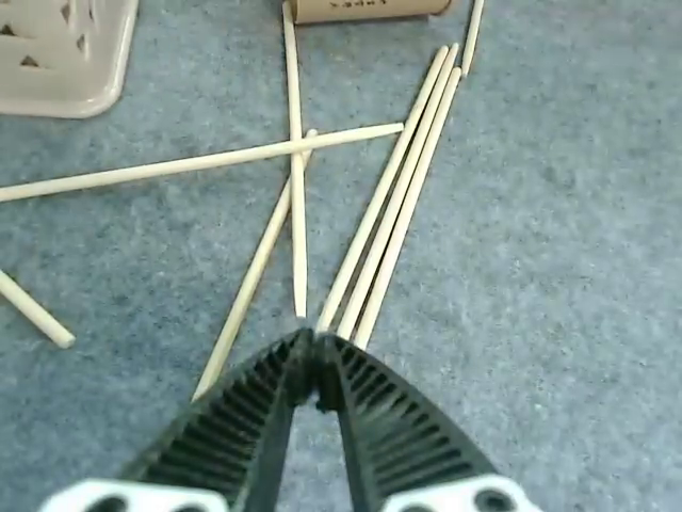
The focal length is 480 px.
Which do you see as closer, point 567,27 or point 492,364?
point 492,364

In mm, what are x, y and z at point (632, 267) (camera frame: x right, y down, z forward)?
(135, 5, 233)

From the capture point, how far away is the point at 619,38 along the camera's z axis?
1.052 feet

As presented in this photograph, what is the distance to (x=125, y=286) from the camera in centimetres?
18.9

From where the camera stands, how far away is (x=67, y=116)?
0.731 feet

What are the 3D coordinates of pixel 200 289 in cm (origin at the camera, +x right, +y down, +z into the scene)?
(-6.1, 1.3, 19.3)

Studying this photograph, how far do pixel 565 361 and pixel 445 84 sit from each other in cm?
15.9

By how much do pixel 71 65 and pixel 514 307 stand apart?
8.52 inches

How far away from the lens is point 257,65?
10.11 inches

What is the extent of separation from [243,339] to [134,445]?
1.98 inches

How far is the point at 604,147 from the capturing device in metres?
0.269

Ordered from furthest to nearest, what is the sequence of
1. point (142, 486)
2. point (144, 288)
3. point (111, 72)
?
point (111, 72), point (144, 288), point (142, 486)

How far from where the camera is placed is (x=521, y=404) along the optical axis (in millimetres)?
193

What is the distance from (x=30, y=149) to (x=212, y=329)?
0.117m

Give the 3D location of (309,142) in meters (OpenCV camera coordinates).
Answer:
(-0.022, -0.056, 0.234)

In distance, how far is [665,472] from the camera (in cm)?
19.0

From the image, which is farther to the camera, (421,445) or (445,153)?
(445,153)

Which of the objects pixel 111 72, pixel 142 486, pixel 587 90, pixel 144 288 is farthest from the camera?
pixel 587 90

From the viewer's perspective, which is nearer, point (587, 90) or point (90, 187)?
point (90, 187)

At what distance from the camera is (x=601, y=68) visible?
0.990 feet

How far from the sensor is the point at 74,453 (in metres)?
0.161

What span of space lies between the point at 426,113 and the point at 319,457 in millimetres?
176

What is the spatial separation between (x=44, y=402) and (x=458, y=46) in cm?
27.5
